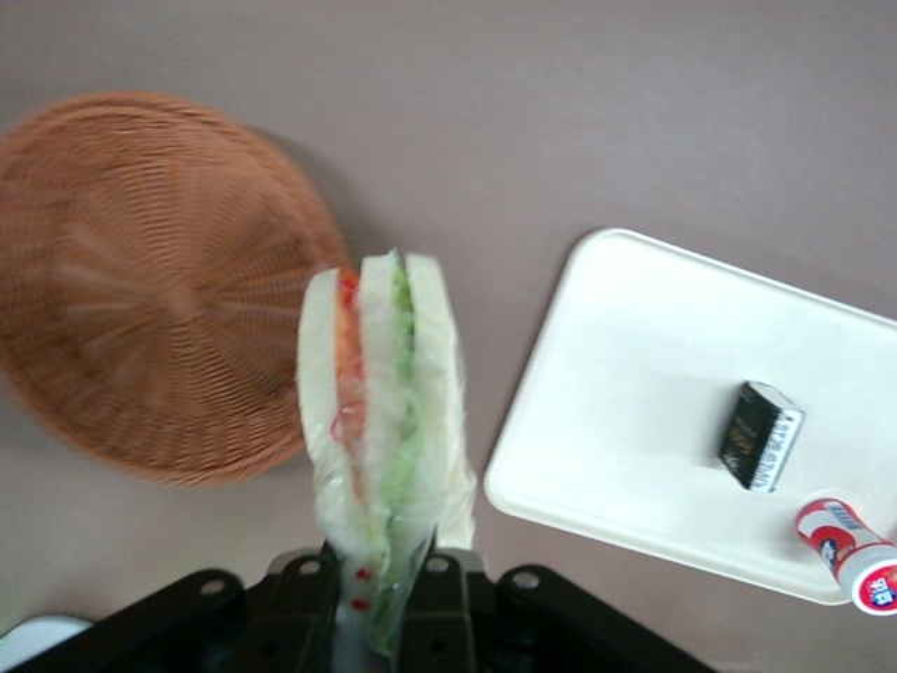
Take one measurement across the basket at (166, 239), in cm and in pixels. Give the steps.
True size ≈ 28.5 cm
Edge pixels: (174, 98), (174, 483)
Size in pixels = 483 − 98 = 385 px
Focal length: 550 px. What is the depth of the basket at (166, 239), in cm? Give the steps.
Distance from the camera = focal length × true size ÷ size in pixels = 550 × 28.5 ÷ 385 = 40.7 cm
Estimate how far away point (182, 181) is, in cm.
40.4
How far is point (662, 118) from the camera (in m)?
0.386
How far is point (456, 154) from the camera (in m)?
0.401
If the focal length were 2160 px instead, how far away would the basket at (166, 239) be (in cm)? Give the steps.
Distance from the camera = focal length × true size ÷ size in pixels = 2160 × 28.5 ÷ 385 = 159.9 cm
